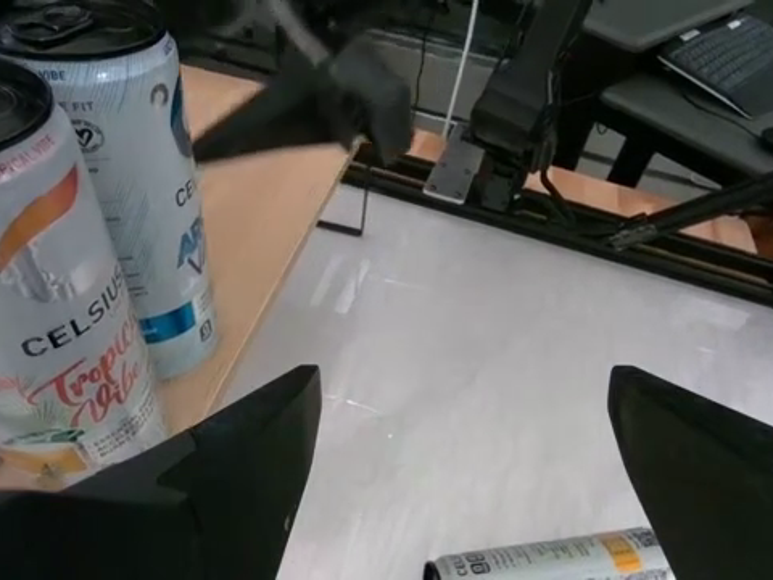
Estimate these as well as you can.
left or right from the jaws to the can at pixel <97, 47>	left
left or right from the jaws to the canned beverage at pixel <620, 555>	right
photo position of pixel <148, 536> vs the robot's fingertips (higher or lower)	lower
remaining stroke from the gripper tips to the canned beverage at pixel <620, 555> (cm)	15
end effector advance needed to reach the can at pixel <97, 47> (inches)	3
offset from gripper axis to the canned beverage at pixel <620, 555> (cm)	right by 11, down by 20
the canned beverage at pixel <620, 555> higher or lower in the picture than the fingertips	lower
